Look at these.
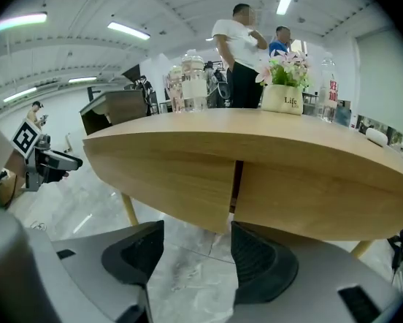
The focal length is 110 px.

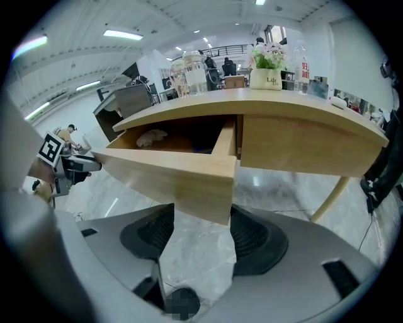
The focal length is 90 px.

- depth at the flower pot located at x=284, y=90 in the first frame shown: 9.0 inches
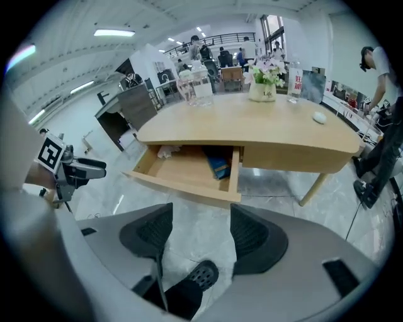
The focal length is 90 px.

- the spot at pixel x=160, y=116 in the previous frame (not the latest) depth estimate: 5.5 inches
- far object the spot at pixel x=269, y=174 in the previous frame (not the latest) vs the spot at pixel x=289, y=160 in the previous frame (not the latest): the spot at pixel x=269, y=174 in the previous frame (not the latest)
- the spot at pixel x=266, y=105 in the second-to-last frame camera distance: 3.3 inches
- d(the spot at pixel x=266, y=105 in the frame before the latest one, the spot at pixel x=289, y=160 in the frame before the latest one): 4.6 inches
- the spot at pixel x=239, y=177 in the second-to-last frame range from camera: 21.0 inches
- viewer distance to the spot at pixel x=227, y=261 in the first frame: 12.0 inches
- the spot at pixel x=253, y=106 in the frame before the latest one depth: 3.6 inches
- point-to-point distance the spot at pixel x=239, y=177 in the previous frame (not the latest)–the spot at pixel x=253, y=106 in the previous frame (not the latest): 19.8 inches
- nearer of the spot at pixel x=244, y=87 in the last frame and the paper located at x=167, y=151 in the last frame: the paper located at x=167, y=151 in the last frame
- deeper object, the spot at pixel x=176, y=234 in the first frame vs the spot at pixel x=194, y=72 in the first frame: the spot at pixel x=176, y=234 in the first frame
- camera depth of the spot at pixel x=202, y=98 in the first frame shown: 12.7 inches
